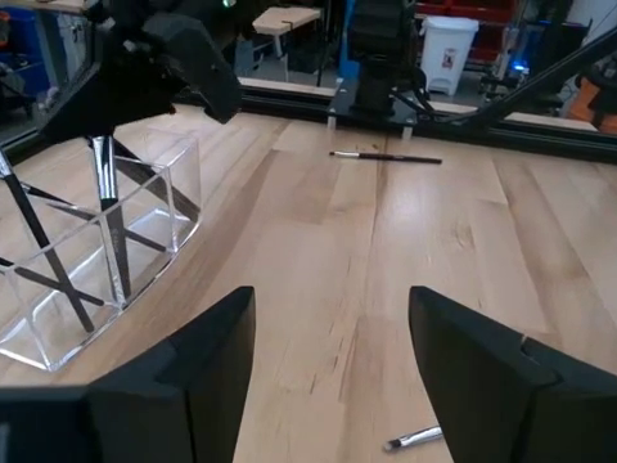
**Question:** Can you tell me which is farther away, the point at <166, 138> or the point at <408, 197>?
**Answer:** The point at <166, 138>.

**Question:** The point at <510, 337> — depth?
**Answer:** 7.7 centimetres.

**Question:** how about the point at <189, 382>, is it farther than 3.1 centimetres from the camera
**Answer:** Yes.

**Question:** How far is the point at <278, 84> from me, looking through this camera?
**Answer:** 73.2 centimetres.

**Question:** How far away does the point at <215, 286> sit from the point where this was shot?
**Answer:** 31.0 centimetres.

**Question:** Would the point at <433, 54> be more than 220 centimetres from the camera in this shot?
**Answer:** Yes.

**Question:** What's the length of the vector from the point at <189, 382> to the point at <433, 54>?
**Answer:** 391.4 centimetres.

